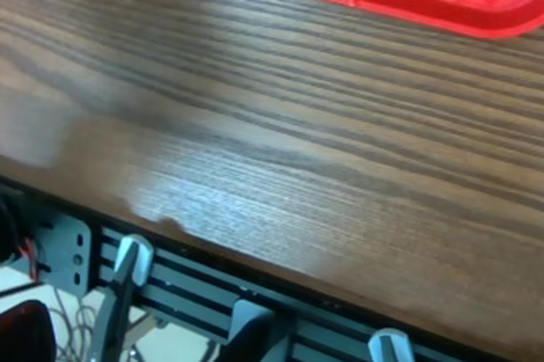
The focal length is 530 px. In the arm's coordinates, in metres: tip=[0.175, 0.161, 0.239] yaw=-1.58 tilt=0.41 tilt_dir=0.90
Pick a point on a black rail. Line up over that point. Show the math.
Black rail: at (334, 349)
Going straight down, the gripper lands at: (439, 121)
Gap right in the picture ≈ -0.063 m
Gap up in the picture ≈ -0.168 m
Picture right, in the arm's axes = (cos(yaw), sin(yaw)) = (cos(-1.58), sin(-1.58)) = (-0.009, -1.000)
Picture up, in the arm's axes = (-sin(yaw), cos(yaw)) = (1.000, -0.009)
Move = gap right * picture right + gap up * picture up = -0.063 * (-0.009, -1.000) + (-0.168) * (1.000, -0.009) = (-0.167, 0.065) m
Goal = tip + move = (0.175, 0.161) + (-0.167, 0.065) = (0.008, 0.226) m
Distance to move = sqrt((-0.167)^2 + 0.065^2) = 0.179 m
Lined up already (within 0.02 m)? 0.179 >= 0.02, so no
